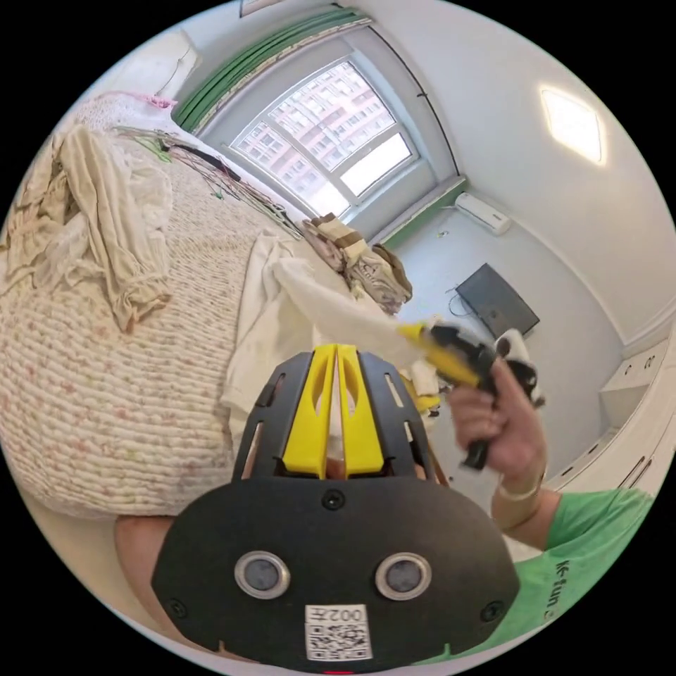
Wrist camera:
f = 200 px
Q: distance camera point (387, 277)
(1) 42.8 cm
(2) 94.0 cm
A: (2)
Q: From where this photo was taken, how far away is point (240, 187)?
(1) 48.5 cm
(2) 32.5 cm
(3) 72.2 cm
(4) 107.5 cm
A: (3)
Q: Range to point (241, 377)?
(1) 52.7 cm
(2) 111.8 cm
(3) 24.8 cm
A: (3)
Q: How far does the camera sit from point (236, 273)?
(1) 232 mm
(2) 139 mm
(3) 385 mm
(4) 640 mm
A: (3)
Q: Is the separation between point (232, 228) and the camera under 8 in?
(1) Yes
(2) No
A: (2)
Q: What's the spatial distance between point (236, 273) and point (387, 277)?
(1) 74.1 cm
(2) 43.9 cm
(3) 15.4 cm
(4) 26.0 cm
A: (1)
